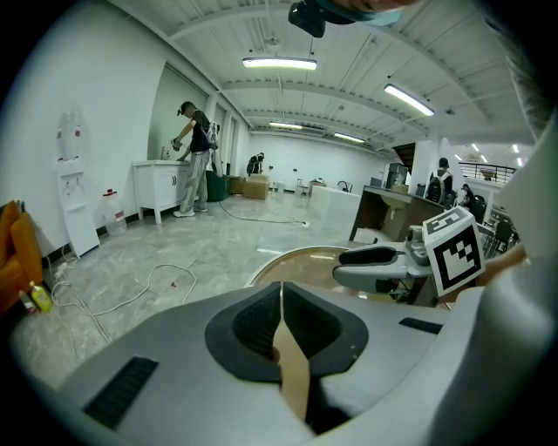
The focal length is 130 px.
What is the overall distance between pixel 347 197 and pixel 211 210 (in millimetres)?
2522

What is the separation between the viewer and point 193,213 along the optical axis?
1.835 m

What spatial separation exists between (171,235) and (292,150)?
527.9 cm

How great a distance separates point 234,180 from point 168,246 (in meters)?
2.985

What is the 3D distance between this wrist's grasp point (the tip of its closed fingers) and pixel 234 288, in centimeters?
84.4

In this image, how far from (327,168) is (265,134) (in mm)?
3009

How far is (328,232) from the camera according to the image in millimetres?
1985

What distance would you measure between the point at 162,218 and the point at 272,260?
2.104 metres

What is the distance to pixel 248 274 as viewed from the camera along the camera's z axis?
3.042 ft

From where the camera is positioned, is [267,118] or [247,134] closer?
[267,118]

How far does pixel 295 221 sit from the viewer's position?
2.225 meters

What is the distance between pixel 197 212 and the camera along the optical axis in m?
1.975

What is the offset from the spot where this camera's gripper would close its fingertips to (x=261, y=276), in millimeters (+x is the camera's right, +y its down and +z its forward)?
(-57, 93, 211)

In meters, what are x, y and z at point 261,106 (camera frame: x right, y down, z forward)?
(-0.627, -3.758, 3.551)

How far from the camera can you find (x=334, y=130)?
430.7cm

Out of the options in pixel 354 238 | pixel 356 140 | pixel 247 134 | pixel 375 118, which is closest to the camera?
pixel 354 238

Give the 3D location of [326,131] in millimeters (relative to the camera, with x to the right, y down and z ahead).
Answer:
(1797, -3478, 4489)

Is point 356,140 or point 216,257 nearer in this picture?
point 216,257

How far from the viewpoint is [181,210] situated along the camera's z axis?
66.03 inches

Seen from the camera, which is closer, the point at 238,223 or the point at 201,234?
the point at 201,234

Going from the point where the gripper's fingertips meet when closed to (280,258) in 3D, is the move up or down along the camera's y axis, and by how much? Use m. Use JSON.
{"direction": "down", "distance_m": 0.062}

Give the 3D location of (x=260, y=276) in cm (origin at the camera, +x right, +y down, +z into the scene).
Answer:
(-5.2, 14.3, 31.4)

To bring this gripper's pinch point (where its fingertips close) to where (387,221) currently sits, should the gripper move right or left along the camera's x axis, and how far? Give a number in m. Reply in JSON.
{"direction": "right", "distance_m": 1.433}

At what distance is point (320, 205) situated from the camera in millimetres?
2809

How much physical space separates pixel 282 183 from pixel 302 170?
104.5 centimetres

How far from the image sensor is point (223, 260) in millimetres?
1026

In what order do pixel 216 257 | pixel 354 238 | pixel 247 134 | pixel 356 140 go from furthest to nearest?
pixel 247 134 → pixel 356 140 → pixel 354 238 → pixel 216 257
